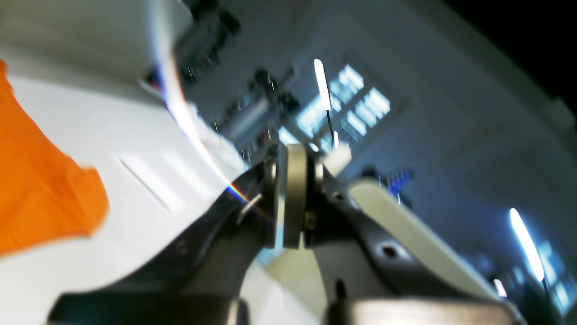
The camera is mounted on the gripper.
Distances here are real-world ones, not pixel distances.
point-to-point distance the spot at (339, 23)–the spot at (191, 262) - 81 inches
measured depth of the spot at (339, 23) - 70 inches
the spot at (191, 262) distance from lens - 2 inches
